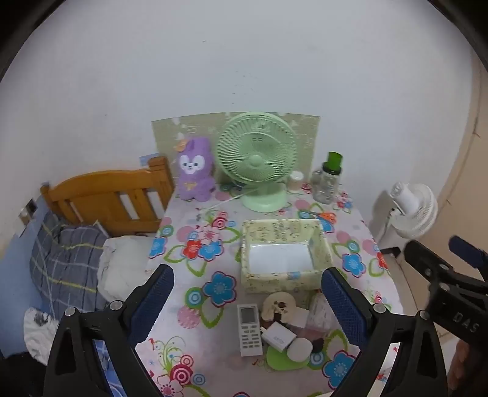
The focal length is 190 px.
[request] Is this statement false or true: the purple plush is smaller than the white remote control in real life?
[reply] false
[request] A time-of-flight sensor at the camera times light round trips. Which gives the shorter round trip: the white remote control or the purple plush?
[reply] the white remote control
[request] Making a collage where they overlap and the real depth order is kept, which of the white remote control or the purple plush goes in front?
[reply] the white remote control
